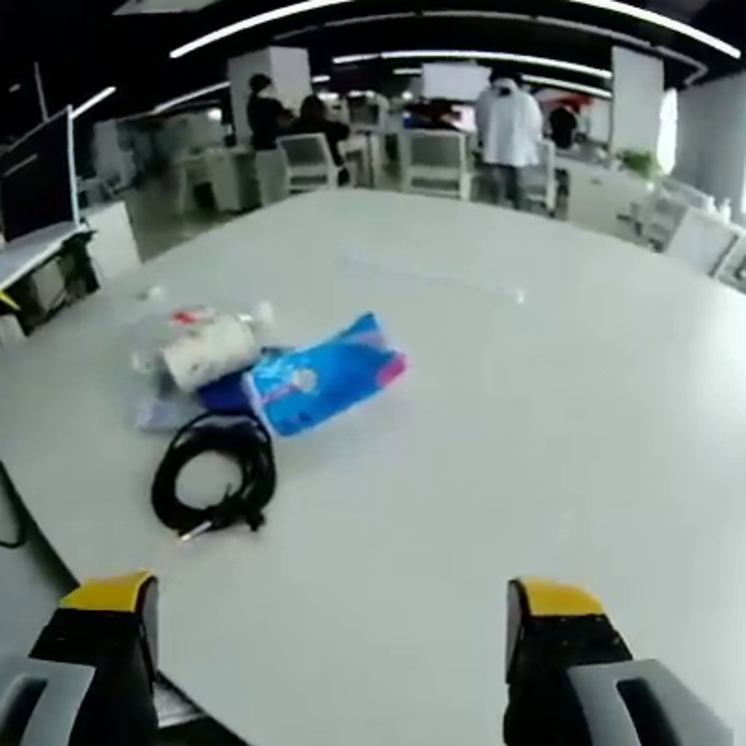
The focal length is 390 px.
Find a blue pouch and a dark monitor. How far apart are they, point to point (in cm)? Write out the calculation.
Blue pouch: at (302, 387), depth ≈ 33.5 cm
Dark monitor: at (34, 170), depth ≈ 50.8 cm
Difference in the image plane ≈ 72.2 cm
Depth difference = 50.8 - 33.5 = 17.3 cm
Distance = √(difference in the image plane² + depth difference²) = √(72.2² + 17.3²) = 74.2 cm
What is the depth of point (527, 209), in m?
2.366
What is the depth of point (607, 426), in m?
0.316
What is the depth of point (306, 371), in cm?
33.7
